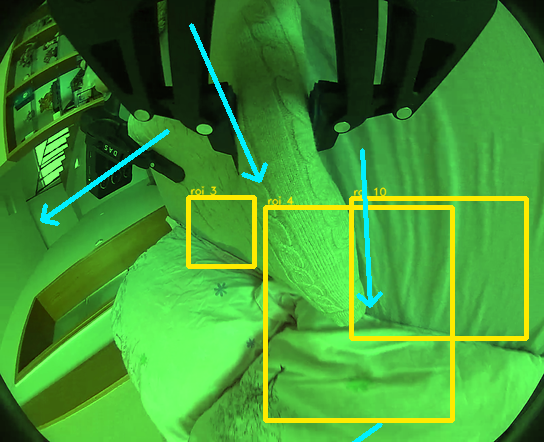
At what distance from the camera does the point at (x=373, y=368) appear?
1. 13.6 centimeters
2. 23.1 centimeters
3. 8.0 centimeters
1. 13.6 centimeters
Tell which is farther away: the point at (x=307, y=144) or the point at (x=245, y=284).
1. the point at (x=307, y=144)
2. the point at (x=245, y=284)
2. the point at (x=245, y=284)
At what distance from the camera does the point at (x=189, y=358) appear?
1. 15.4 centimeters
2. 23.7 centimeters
2. 23.7 centimeters
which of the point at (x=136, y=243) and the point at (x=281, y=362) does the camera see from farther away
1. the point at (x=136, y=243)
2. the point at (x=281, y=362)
1. the point at (x=136, y=243)
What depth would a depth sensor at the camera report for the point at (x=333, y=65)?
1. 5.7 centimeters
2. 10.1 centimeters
2. 10.1 centimeters
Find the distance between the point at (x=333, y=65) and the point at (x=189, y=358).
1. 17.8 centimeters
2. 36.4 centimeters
2. 36.4 centimeters
